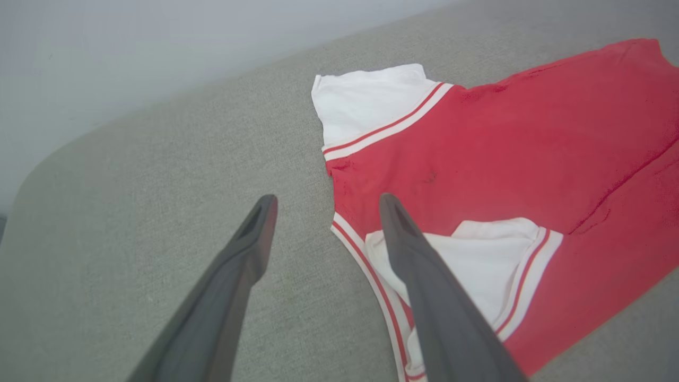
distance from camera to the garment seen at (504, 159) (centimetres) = 26
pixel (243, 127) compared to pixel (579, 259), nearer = pixel (579, 259)
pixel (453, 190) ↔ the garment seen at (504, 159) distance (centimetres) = 7
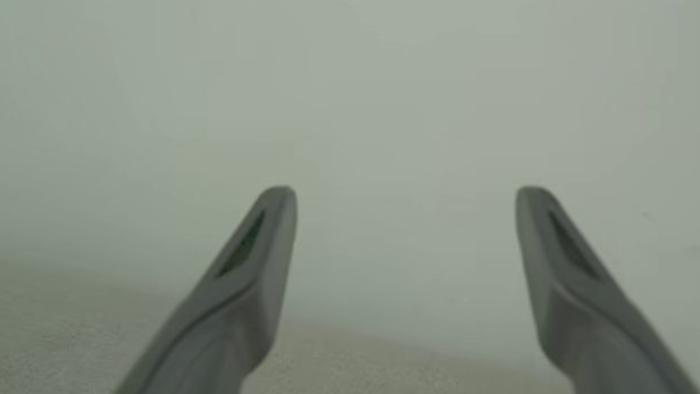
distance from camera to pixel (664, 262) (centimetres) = 52
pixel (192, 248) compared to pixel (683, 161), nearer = pixel (683, 161)
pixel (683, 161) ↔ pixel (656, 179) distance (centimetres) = 3
